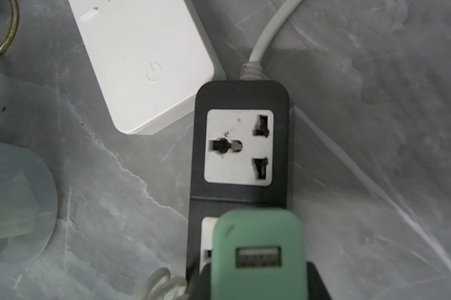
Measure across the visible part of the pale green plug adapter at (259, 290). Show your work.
Physical size ≈ 2.6 cm
Endpoints: (210, 293), (307, 289)
Apparent size = √((307 − 210)² + (293 − 289)²) = 97 px
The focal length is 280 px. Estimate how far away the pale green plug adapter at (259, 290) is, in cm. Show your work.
Depth = focal length × physical size ÷ apparent size = 280 × 2.6 ÷ 97 = 7.5 cm
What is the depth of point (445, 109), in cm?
14.7
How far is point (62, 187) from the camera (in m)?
0.190
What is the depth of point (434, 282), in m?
0.140
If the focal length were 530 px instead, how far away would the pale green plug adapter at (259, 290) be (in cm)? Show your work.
Depth = focal length × physical size ÷ apparent size = 530 × 2.6 ÷ 97 = 14.2 cm
